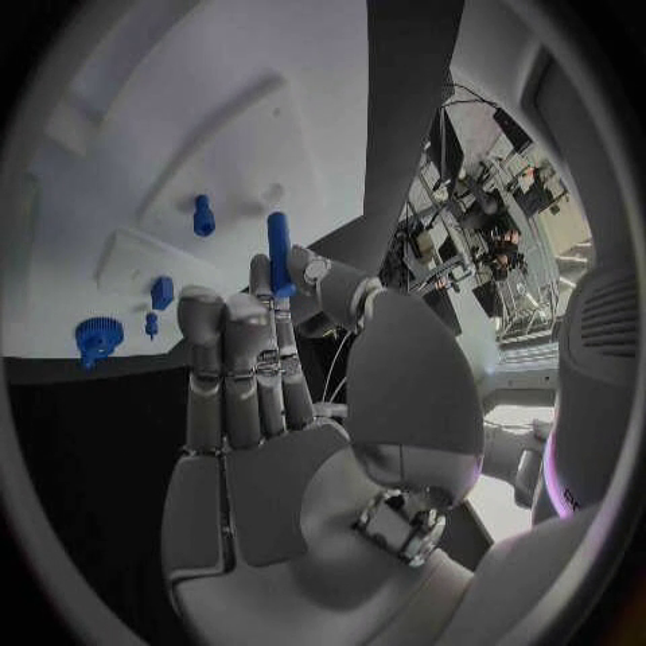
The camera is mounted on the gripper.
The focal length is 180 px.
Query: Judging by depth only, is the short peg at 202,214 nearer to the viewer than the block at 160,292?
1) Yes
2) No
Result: 1) Yes
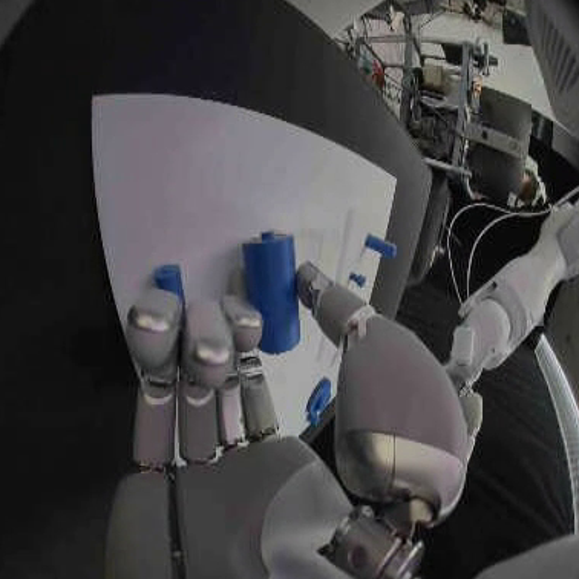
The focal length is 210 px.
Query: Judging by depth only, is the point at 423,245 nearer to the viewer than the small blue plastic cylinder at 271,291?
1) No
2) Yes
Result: 1) No
